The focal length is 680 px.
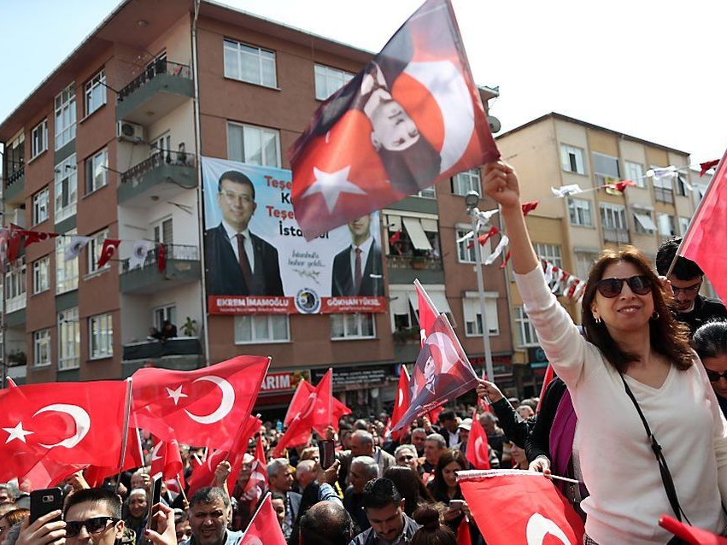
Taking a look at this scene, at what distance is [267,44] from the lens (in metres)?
25.5

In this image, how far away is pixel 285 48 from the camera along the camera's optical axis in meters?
26.0

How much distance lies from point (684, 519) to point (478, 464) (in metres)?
5.41

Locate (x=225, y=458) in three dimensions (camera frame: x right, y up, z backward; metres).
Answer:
(-1.28, -1.73, -6.40)

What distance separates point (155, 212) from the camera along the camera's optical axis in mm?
25129

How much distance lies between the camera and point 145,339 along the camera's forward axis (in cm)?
2480

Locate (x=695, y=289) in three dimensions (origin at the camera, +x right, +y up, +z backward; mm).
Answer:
(2037, -102, -4088)

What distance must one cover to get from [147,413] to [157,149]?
21162 mm

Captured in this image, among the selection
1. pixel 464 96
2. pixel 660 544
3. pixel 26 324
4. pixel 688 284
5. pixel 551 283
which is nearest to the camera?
pixel 660 544

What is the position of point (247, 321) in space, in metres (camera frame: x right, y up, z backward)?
(-3.93, -1.67, -23.23)

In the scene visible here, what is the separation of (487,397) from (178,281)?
62.8ft

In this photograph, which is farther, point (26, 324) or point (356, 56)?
point (26, 324)

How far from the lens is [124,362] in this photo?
75.9 ft

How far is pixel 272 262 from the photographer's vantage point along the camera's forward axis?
2359 centimetres

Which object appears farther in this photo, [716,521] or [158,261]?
[158,261]

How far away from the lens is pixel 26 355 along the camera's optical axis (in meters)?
33.2

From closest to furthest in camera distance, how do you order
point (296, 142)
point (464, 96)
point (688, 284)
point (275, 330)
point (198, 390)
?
1. point (464, 96)
2. point (296, 142)
3. point (688, 284)
4. point (198, 390)
5. point (275, 330)

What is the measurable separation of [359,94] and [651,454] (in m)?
1.92

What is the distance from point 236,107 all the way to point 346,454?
17775 millimetres

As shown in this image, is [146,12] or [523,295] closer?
[523,295]

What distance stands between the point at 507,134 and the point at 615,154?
245 inches

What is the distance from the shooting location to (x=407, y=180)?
2.84m

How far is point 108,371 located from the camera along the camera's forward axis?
25.1m
